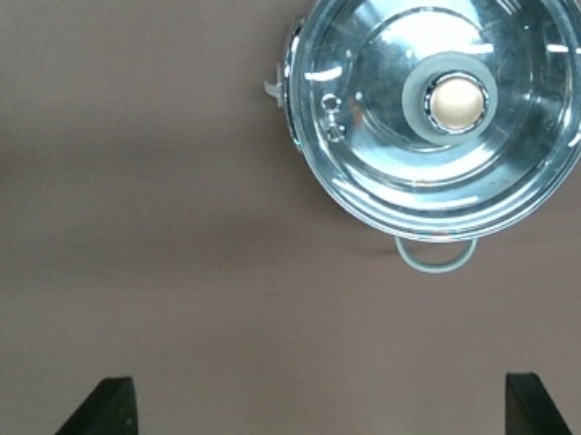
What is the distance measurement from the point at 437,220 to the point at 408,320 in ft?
0.65

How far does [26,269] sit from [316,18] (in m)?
0.41

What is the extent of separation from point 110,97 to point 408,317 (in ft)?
1.23

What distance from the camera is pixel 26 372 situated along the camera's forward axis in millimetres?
717

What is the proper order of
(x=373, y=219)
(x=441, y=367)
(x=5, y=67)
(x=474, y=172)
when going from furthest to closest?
(x=441, y=367) > (x=5, y=67) > (x=474, y=172) > (x=373, y=219)

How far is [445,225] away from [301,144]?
0.435 feet

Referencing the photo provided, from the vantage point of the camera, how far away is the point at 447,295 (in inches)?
25.83

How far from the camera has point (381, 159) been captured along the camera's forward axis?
0.55 m

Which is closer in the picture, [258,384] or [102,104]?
[102,104]

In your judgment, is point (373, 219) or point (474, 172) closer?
point (373, 219)

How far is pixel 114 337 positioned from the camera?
2.287ft

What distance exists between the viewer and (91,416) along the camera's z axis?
0.454ft

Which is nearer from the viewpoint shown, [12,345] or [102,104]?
[102,104]

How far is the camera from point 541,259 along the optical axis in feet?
2.09

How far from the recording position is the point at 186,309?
2.238ft

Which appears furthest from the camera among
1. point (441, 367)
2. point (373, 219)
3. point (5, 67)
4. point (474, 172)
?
point (441, 367)

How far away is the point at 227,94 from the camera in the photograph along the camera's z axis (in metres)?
0.61

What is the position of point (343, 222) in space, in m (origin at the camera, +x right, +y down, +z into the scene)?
(0.056, 0.004, 0.641)

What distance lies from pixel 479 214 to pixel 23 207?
1.473 feet

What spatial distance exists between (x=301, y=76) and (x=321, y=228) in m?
0.20

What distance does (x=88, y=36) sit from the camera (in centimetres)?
60.3

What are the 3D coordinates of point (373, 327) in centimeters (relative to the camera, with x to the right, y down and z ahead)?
(8.9, 11.6, 67.3)

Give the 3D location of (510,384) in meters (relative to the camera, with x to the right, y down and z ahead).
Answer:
(0.051, 0.039, 0.144)
